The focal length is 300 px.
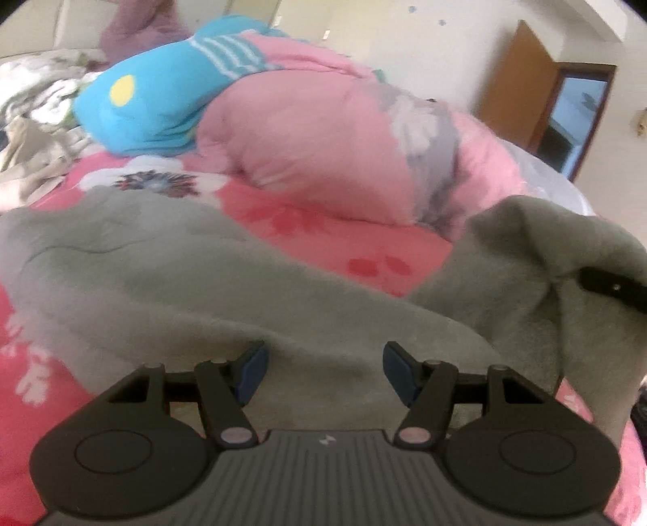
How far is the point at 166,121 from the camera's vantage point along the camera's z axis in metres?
0.391

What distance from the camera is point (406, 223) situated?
55.3 centimetres

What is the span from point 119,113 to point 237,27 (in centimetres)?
47.3

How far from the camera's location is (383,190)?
48.2cm

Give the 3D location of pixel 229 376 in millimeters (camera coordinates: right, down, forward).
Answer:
(-32, 33, 94)

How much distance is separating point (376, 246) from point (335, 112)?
0.737 feet

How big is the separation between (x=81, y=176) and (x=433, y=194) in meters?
0.625

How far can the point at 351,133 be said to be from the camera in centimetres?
43.8

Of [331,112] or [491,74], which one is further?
[491,74]

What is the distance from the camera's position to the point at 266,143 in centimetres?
42.0

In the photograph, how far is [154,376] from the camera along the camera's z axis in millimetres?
80

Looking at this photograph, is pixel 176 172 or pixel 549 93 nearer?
pixel 176 172

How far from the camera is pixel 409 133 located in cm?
45.9

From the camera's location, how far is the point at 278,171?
44.5 centimetres

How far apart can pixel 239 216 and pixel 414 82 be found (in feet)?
7.243

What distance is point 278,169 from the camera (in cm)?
44.2

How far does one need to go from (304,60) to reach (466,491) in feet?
1.864

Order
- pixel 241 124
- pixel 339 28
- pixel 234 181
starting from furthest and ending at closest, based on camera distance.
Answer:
pixel 339 28 → pixel 234 181 → pixel 241 124

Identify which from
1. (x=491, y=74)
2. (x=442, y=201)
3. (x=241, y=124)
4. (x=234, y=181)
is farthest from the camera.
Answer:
(x=491, y=74)

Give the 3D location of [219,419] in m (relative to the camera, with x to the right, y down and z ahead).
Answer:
(-0.026, 0.034, 0.064)

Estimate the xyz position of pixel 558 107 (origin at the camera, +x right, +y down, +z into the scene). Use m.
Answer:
(2.134, -1.557, 1.811)

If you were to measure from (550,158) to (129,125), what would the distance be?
118.31 inches

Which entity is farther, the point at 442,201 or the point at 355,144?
the point at 442,201
